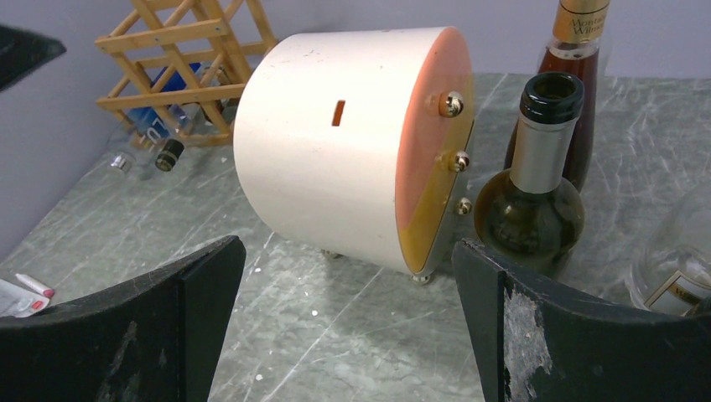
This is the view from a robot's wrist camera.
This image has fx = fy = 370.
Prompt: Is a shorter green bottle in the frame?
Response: Yes.

